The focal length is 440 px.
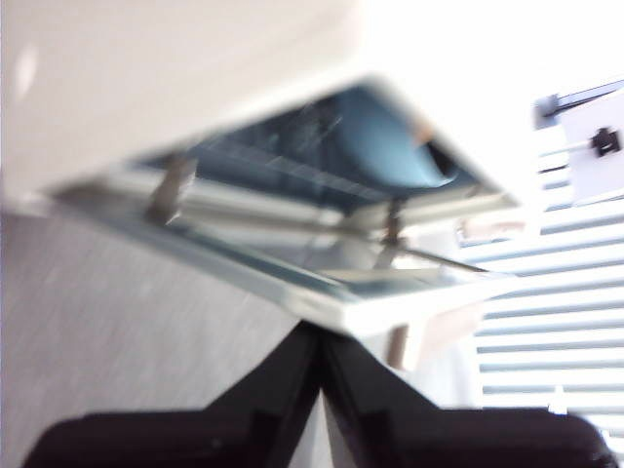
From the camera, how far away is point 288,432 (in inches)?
3.08

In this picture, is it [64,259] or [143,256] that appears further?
[143,256]

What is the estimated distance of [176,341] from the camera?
0.986 ft

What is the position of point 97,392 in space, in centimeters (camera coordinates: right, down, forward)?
(-12.4, 8.9, 24.9)

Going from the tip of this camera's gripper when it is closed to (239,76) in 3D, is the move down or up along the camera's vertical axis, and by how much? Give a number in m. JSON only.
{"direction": "up", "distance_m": 0.070}

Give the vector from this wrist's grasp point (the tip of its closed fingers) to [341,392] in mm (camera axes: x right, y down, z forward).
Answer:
(3, 1, -36)

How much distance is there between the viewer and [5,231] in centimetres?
22.3

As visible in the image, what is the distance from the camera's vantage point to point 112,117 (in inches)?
5.42

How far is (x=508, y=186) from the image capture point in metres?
0.246

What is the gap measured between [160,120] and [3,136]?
0.087m

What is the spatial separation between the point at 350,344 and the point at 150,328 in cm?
21.7

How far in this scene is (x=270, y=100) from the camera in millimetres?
110

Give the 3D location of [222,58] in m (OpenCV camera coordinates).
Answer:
(-0.025, -0.045, 0.115)

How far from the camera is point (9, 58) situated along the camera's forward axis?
6.64 inches

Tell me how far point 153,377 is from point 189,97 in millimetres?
216

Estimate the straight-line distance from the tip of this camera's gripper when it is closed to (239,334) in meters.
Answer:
0.242

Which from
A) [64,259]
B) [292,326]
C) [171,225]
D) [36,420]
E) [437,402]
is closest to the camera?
[171,225]

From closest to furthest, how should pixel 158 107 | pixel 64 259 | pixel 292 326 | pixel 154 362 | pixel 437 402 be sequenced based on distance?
1. pixel 158 107
2. pixel 64 259
3. pixel 154 362
4. pixel 292 326
5. pixel 437 402

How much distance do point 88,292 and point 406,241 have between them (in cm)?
25.9

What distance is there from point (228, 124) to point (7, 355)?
18.2cm

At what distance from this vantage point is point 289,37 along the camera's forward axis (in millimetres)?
105

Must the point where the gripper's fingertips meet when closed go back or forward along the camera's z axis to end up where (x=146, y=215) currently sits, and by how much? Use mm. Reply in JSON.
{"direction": "forward", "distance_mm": 50}

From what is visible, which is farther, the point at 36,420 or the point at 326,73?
the point at 36,420

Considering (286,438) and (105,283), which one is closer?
(286,438)

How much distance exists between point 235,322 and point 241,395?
0.275 m

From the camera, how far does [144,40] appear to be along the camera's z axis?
13.0 centimetres

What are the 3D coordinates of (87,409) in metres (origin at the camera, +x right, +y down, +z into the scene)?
(-0.127, 0.096, 0.243)
